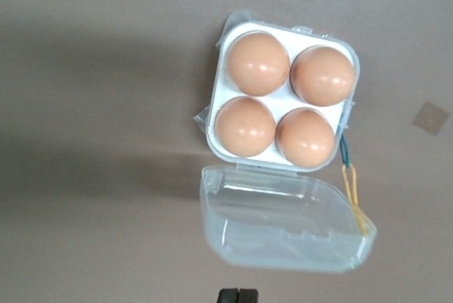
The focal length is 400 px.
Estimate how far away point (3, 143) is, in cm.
29.5
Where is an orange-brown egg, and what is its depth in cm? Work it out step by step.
Position in the image: (304, 136)
Opposite edges: (283, 117), (326, 159)
Size in the image = sqrt((326 - 283)**2 + (159 - 117)**2) = 60 px
Physical size ~ 4.3 cm
Depth = focal length * physical size / size in the image = 400 * 4.3 / 60 = 28.7 cm
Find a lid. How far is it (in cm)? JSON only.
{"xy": [288, 226], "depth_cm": 22.7}
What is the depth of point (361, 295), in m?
0.418
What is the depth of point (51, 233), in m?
0.330
